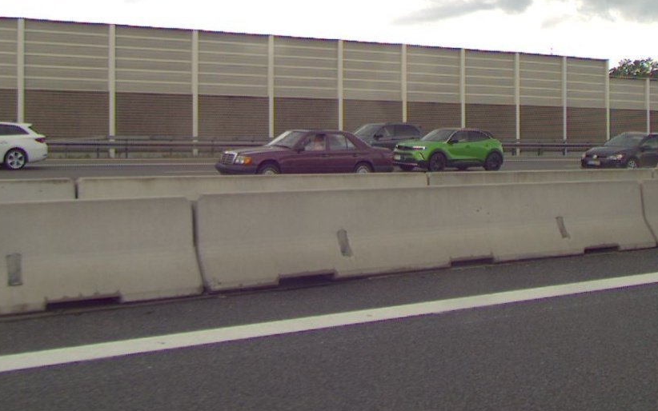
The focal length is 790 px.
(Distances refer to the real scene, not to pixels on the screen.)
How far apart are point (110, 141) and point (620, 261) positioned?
100 feet

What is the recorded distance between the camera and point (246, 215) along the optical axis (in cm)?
713

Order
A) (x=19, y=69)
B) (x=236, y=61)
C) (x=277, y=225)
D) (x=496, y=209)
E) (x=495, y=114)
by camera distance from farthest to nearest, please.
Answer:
(x=495, y=114) → (x=236, y=61) → (x=19, y=69) → (x=496, y=209) → (x=277, y=225)

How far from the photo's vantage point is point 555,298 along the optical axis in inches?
268

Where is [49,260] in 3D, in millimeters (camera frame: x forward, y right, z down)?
(6161, -2195, 409)

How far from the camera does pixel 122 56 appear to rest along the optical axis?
1406 inches

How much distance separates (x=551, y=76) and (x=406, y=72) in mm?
10900

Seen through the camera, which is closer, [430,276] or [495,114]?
[430,276]

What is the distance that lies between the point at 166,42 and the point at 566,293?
32138mm

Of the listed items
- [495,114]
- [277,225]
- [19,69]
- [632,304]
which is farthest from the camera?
[495,114]

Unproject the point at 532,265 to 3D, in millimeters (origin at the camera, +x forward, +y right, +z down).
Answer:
(8218, 2062, 568)

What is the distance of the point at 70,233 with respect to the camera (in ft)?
20.4

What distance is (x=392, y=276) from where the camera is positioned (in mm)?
7545

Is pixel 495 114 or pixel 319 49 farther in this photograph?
pixel 495 114

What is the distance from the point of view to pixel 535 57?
157 feet

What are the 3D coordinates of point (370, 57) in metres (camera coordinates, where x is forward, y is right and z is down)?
(42.08, 2.21, -7.63)

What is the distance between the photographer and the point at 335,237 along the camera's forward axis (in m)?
7.61

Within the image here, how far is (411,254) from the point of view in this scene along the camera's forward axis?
7.94m

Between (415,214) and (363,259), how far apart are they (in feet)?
2.94

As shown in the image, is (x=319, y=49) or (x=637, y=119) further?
(x=637, y=119)

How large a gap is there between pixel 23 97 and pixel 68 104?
192 cm

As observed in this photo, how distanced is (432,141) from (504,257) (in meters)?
18.3

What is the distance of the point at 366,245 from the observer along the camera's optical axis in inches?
303
